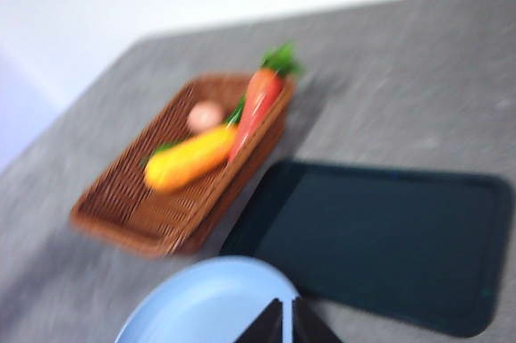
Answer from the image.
Q1. Does the flat black tray at (x=377, y=236) lie left or right of the jaws? Answer in JSON.
A1. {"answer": "right"}

Q2. Compute the lateral displacement of the plate at (x=193, y=339) from the center of the fingertips. Use inches. Answer in JSON. Count right as positive.
A2. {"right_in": -3.5}

Q3. how far till the fingertips are even with the flat black tray at (x=377, y=236)
Use inches. Answer in JSON.
A3. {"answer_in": 9.5}

Q4. Robot, how far forward along the gripper's pointing direction is the plate at (x=193, y=339) from your fingertips? Use inches. Answer in JSON.
A4. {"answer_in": 8.4}

